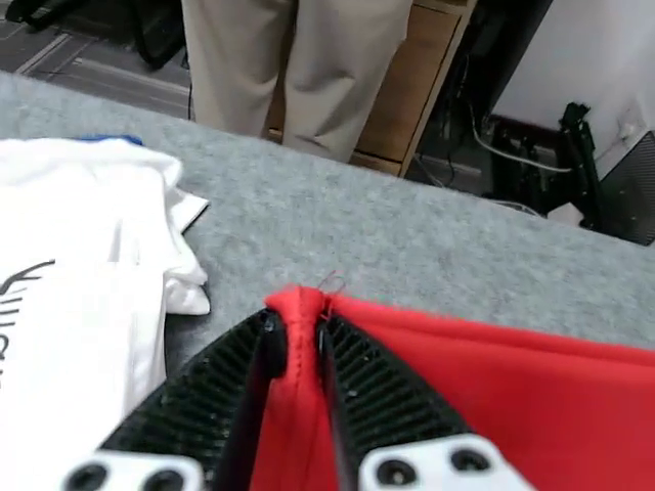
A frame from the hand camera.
Query: what is distance between point (635,272) and the white shirt at (73,308)
In cm, please. Digits only.
Result: 38.6
Query: Distance from point (344,175) to point (607,218)? In cm, please. Digits only.
Result: 93.7
Query: Can you tell me which is farther away, point (344,175) or point (294,422)?
Result: point (344,175)
Query: For my depth test, please say which of the white shirt at (73,308) and point (635,272) is the farther object.
Result: point (635,272)
Query: At what distance from the camera does point (607,218) appear? In cm, please. Digits only.
Result: 108.2
Query: Compute the depth difference, point (467,123) minus point (87,154). In cm, please. Digits only.
Result: 113.5
Query: the depth at point (118,40)? In cm, please. Digits only.
Result: 162.8
